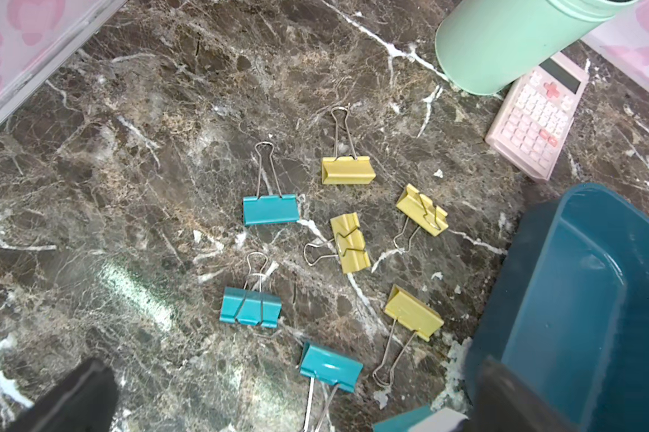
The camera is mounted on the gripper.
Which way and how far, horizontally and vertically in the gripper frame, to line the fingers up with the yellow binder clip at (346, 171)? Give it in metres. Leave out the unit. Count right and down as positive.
(0.055, 0.084)

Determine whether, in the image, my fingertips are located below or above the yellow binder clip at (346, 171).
below

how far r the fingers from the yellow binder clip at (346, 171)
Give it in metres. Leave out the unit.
0.286

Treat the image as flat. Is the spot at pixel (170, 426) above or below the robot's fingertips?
below

